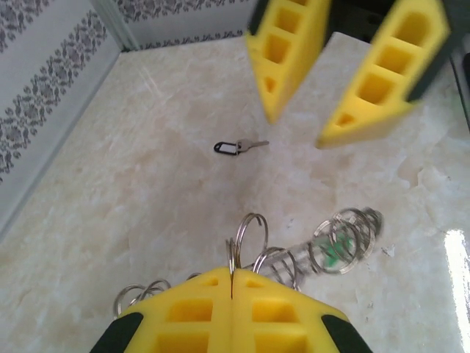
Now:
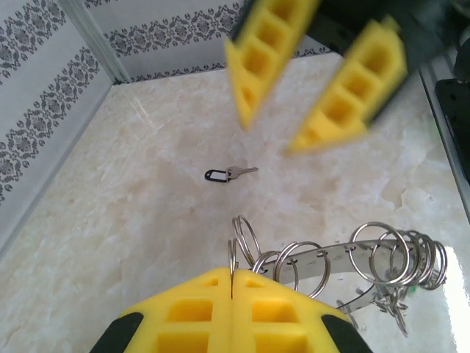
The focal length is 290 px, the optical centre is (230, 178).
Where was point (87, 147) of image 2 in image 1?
[94, 116]
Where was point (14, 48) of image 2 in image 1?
[18, 9]
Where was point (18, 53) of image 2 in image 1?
[23, 14]
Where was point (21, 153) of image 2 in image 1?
[29, 120]
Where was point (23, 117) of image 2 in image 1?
[30, 83]
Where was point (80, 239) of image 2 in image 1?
[88, 208]
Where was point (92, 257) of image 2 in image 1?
[100, 226]
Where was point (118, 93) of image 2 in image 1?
[126, 61]
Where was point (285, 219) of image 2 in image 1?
[295, 194]
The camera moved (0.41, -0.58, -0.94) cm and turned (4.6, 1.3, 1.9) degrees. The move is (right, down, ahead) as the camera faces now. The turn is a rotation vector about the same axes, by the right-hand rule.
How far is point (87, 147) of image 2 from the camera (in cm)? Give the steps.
In image 1: (94, 116)
Lens distortion: small
Corrected for the turn = (94, 116) rotated by (-4.6, -1.3, -1.9) degrees = (86, 144)
Disparity in y = 144 - 147 = -3 px, too small to triangulate
Depth by eye: about 64.1 cm
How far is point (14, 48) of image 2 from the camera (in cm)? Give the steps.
In image 1: (18, 9)
Lens distortion: small
Corrected for the turn = (18, 9) rotated by (-4.6, -1.3, -1.9) degrees = (12, 43)
Disparity in y = 43 - 48 = -5 px, too small to triangulate
Depth by eye: about 57.8 cm
